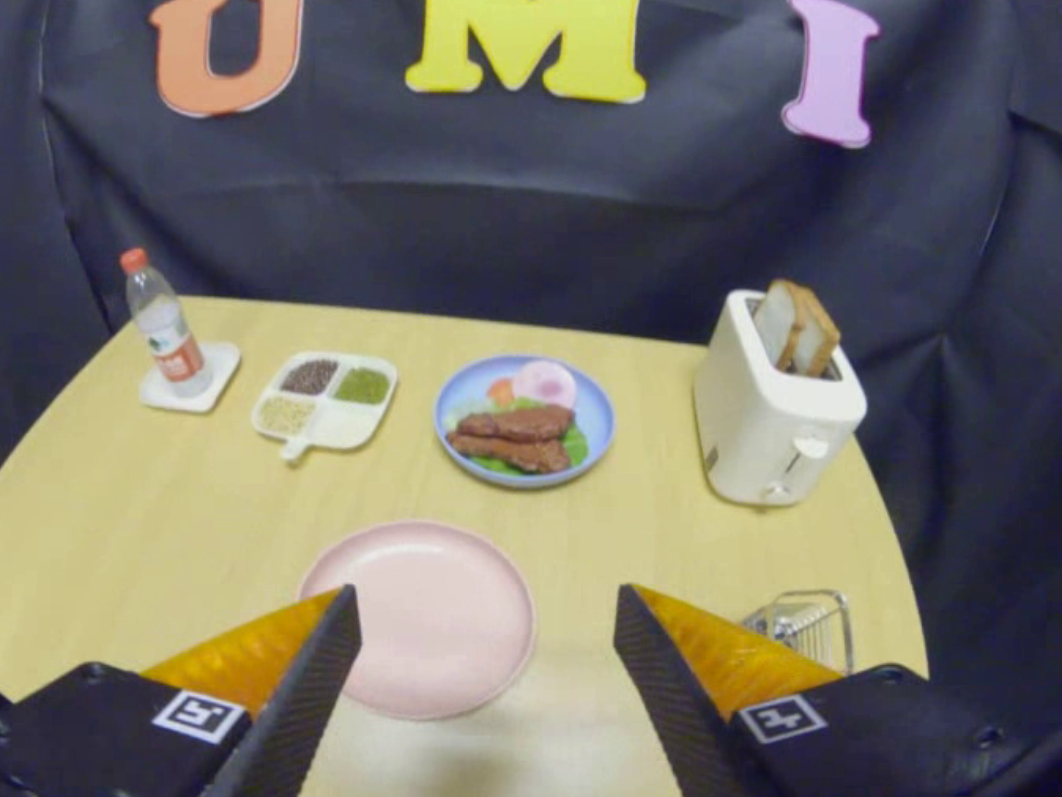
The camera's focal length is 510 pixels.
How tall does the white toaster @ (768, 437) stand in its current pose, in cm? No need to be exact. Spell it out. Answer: Eighteen centimetres.
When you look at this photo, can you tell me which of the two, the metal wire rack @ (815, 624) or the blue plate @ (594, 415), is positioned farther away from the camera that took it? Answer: The blue plate.
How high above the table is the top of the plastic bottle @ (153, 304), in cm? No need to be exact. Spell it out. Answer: Twenty-two centimetres.
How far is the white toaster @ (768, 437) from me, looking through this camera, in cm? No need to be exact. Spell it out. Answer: Forty-three centimetres.
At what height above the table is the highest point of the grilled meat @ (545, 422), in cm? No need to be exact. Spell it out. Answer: Four centimetres.
